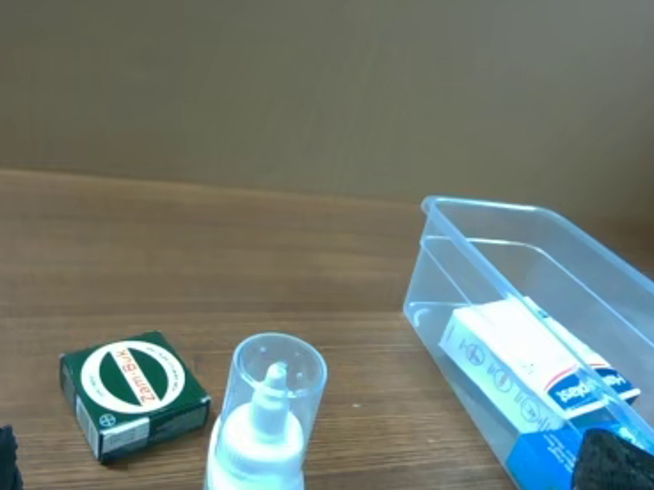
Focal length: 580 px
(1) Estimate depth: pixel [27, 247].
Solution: Measured from the camera, pixel [27, 247] is 44.2 cm away.
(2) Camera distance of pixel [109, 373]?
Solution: In this image, the depth of pixel [109, 373] is roughly 31.3 cm.
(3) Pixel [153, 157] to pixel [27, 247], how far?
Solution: A string stretched from pixel [153, 157] to pixel [27, 247] would measure 18.3 cm.
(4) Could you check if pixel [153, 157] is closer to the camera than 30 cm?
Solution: No.
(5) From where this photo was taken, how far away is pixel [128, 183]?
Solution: Pixel [128, 183] appears at a camera distance of 58.1 cm.
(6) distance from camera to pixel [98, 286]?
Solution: Seen from the camera, pixel [98, 286] lies at a depth of 42.0 cm.
